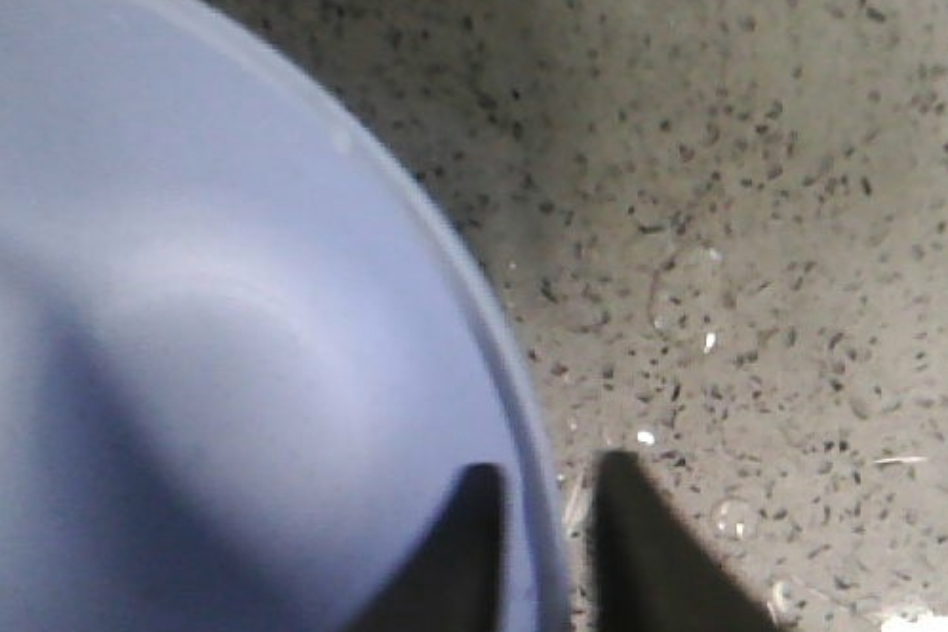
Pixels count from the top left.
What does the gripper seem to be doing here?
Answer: It seems to be grasping, or about to grasp, the rim of the blue dish-like object.
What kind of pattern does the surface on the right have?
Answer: It is covered in small, dark, irregular speckles.
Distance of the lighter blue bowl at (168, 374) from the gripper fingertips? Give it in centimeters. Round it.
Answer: 9
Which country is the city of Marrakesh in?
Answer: Morocco
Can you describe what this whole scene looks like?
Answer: A pale blue, rounded dish-like object fills the left side of the view, resting on or just above a grey-beige surface. Two dark, blurry gripper fingers reach in from the bottom, one on each side of its rim. A few bright glints of light show on the surface to the right.
